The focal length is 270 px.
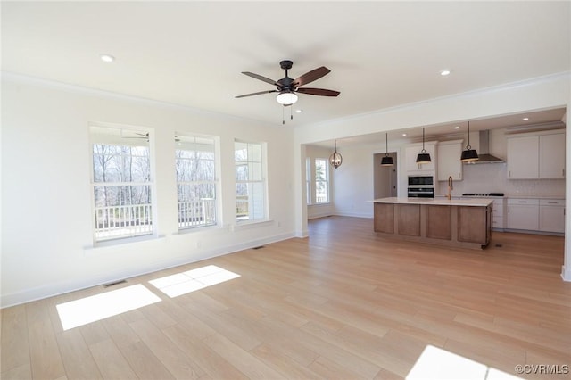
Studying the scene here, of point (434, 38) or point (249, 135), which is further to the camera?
point (249, 135)

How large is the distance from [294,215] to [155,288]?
150 inches

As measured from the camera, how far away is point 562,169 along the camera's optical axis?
605 cm

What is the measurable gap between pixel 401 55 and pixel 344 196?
25.5 feet

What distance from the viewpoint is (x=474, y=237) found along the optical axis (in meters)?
5.18

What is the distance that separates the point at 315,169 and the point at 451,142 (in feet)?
14.4

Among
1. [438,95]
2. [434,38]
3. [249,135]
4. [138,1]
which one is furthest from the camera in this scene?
[249,135]

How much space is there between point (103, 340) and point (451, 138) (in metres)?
8.72

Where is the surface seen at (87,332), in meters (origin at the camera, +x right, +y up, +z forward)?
(-1.86, -1.34, 2.56)

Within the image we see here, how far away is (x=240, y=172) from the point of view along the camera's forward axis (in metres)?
5.86

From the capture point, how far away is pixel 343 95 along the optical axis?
424 cm

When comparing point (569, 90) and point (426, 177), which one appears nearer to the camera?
point (569, 90)

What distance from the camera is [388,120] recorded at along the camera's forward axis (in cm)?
509

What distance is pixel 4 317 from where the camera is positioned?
289cm

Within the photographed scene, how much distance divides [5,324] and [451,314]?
4.49 metres

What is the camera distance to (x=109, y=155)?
4105 mm

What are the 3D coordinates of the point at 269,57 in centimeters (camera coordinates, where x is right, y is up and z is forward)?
(-16, 140, 287)

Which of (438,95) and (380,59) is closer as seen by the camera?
(380,59)

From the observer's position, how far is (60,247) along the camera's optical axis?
11.5ft

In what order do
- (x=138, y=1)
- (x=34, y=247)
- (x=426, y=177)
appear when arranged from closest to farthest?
(x=138, y=1)
(x=34, y=247)
(x=426, y=177)

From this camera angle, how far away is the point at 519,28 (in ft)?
7.99

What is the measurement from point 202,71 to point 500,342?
3.97 m

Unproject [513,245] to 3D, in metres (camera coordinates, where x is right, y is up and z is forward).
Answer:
(4.51, -1.10, 5.39)
